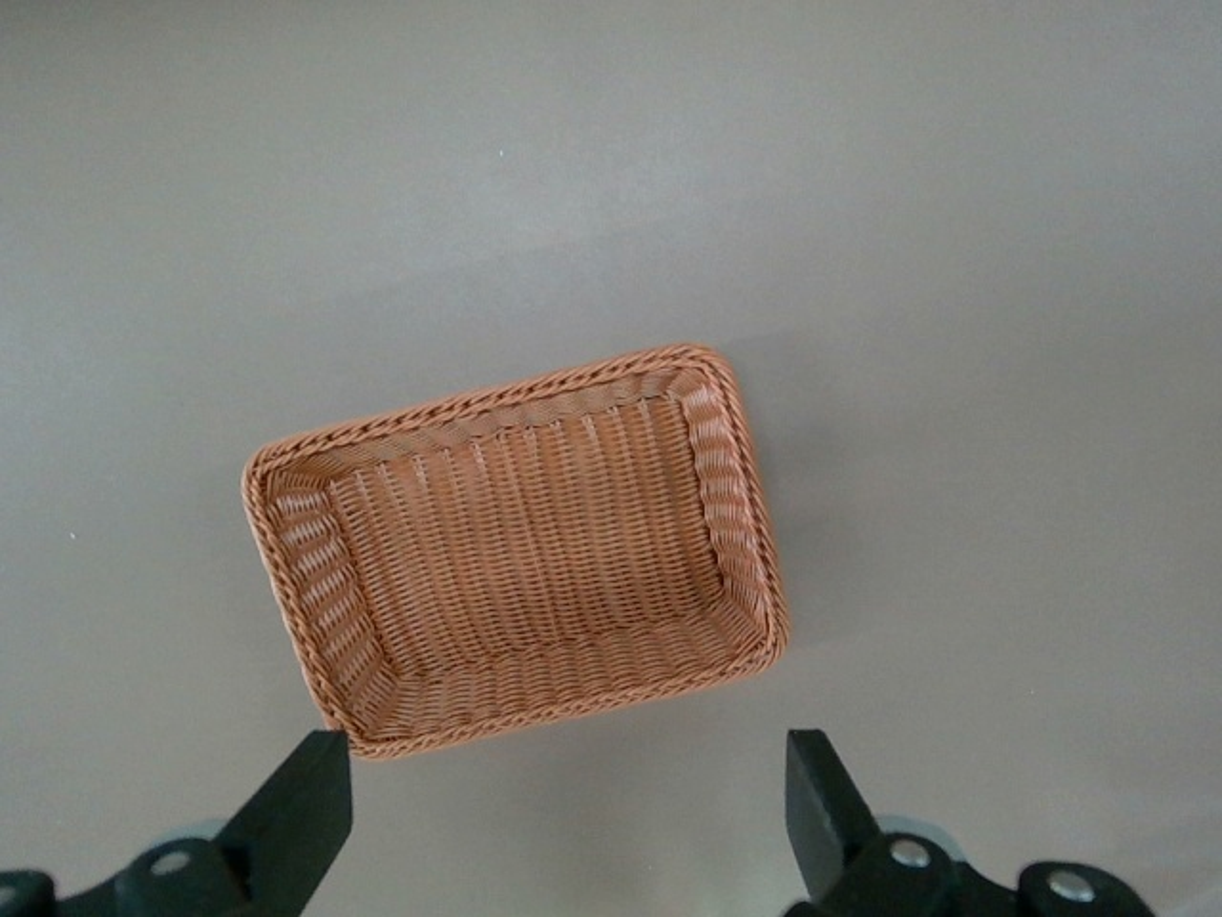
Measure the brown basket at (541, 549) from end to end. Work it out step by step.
Real span ≈ 34.3 cm
Endpoints: (282, 612), (760, 498)
Span in pixels = sqrt((760 - 282)^2 + (612 - 498)^2) = 491 px
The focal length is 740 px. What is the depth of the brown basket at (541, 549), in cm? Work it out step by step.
Distance = focal length * real span / span in pixels = 740 * 34.3 / 491 = 51.7 cm
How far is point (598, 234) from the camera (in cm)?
53.1
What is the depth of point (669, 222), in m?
0.530
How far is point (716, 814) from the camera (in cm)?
61.7
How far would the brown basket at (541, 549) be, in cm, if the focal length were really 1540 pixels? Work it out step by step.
Distance = focal length * real span / span in pixels = 1540 * 34.3 / 491 = 107.6 cm
